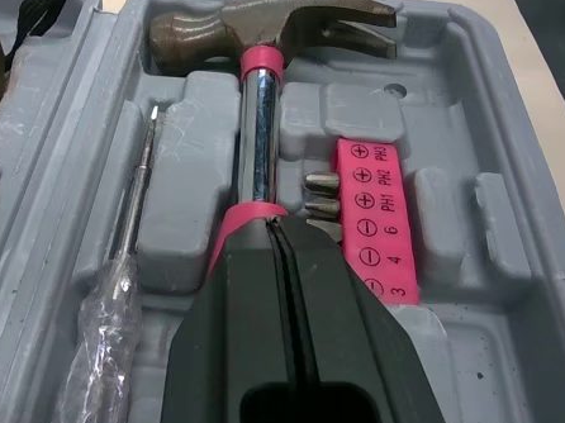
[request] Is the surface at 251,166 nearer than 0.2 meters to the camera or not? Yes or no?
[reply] yes
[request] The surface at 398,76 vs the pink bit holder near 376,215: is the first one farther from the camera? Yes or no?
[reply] yes
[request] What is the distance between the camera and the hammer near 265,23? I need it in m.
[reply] 0.146 meters
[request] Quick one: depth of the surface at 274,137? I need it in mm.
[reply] 131 millimeters
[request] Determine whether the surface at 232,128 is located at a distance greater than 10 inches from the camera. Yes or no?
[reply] no
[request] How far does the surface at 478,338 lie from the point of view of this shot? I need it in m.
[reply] 0.120 meters
